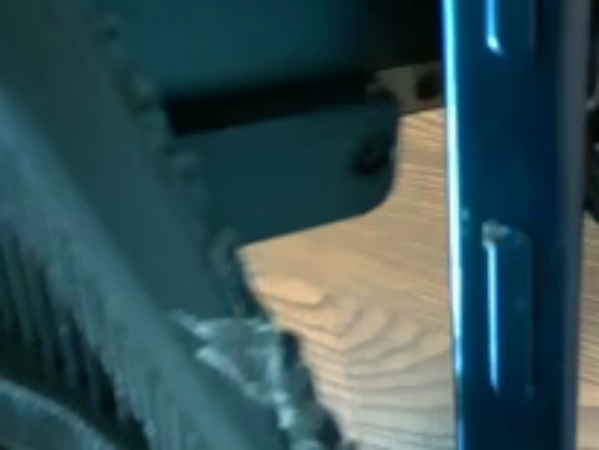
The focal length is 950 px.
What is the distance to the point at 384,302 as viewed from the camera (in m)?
0.529

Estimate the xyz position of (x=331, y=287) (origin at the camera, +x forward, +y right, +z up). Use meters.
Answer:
(0.583, 0.022, -0.038)

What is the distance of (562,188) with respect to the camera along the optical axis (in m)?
0.061

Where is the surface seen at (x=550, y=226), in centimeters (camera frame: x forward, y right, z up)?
(6.2, 1.7, 0.0)

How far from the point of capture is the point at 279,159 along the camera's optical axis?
0.137 m

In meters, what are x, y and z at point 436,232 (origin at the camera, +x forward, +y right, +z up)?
(0.489, 0.071, -0.004)

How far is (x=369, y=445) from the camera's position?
540 mm

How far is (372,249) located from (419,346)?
70mm

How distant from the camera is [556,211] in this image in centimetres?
6.1

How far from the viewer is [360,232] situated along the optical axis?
0.554 meters

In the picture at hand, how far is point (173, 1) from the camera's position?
0.406ft

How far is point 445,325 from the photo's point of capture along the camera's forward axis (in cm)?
47.8

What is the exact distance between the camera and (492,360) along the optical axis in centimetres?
6.5
